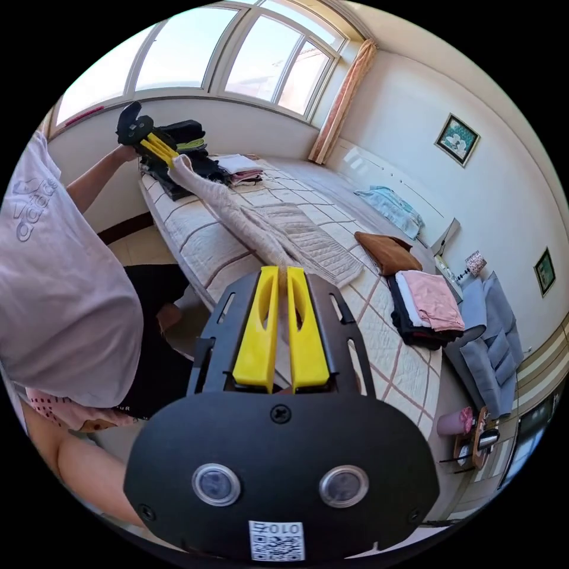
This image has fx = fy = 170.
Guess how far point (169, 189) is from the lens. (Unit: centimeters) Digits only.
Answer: 56.6
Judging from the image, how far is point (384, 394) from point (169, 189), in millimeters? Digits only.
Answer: 1121
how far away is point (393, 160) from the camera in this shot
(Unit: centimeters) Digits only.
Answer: 150.9
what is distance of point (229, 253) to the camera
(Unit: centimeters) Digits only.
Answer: 49.8
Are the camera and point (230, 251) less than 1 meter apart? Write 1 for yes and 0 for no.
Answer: 1
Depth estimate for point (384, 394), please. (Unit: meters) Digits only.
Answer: 0.363
